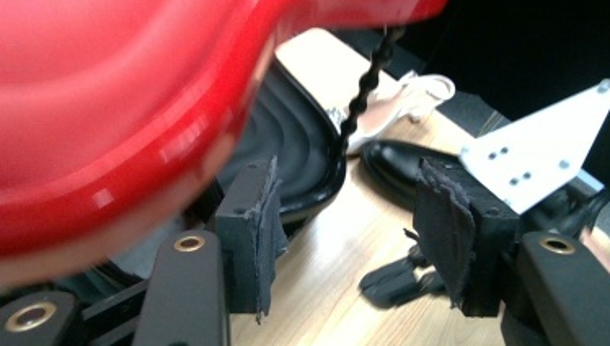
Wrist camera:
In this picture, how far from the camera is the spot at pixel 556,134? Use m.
Estimated at 0.184 m.
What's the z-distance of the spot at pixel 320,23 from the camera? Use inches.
6.1 in, roughly.
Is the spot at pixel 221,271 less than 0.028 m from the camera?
no
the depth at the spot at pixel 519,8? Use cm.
Its depth is about 114.1 cm.
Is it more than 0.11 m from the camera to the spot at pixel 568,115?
yes
